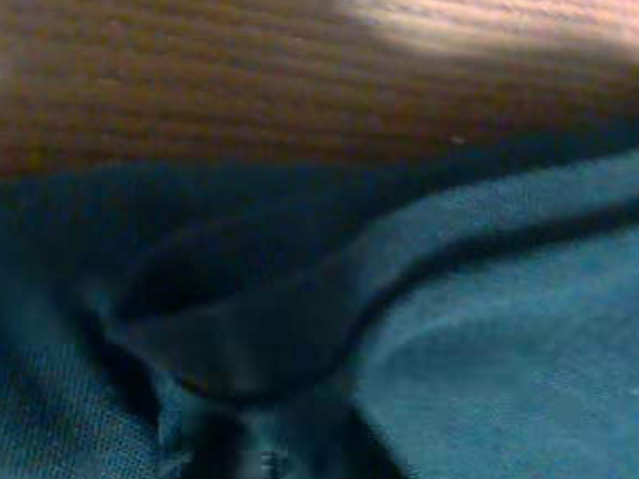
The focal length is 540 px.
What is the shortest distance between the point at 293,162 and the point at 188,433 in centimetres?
5.3

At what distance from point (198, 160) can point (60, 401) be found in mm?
47

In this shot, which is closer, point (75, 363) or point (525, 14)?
point (75, 363)

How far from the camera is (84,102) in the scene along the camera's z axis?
0.287 feet

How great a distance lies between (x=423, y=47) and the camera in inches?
3.91

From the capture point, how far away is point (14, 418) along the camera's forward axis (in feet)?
0.250

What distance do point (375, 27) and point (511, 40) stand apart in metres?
0.029

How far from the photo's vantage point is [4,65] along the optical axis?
8.0 cm

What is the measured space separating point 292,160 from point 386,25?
0.100 ft

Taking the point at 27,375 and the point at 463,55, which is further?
the point at 463,55

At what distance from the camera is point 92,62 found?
0.084 meters

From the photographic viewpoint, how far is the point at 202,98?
0.093 m

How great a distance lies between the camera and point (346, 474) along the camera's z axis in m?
0.063

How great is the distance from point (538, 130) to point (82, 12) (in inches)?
3.69

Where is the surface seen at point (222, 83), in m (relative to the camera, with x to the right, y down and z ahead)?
(-0.017, -0.027, 0.092)

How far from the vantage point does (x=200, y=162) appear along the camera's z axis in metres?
0.099

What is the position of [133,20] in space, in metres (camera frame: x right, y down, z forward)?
(-0.029, -0.034, 0.082)

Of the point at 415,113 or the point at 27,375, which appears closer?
the point at 27,375

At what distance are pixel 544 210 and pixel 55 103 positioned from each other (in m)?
0.089

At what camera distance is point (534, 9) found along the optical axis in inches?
3.99

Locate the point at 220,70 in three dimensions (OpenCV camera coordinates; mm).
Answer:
(-17, -29, 91)
